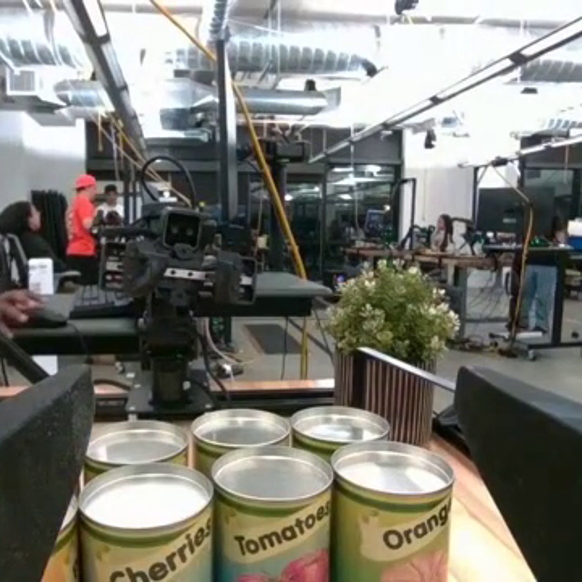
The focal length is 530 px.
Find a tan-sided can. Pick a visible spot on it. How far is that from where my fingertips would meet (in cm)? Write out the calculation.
Where the fingertips would meet: pixel (284, 384), depth ≈ 10.9 cm
Tan-sided can: pixel (393, 477), depth ≈ 29.2 cm
Ahead = object depth − fingertip depth = 29.2 − 10.9 = 18.3 cm
Right of the fingertips ≈ 7.9 cm
Down from the fingertips ≈ 8.4 cm
Distance = √(ahead² + right² + down²) = √(18.3² + 7.9² + 8.4²) = 21.6 cm
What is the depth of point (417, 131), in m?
5.269
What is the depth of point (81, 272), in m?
3.475
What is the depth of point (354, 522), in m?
0.281
